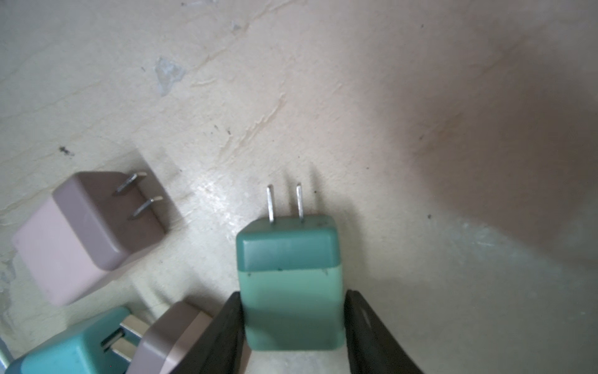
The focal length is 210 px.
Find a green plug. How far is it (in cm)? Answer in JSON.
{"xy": [289, 266], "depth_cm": 8.1}
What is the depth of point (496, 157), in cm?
9.5
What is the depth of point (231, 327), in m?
0.08
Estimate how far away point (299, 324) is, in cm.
8.2
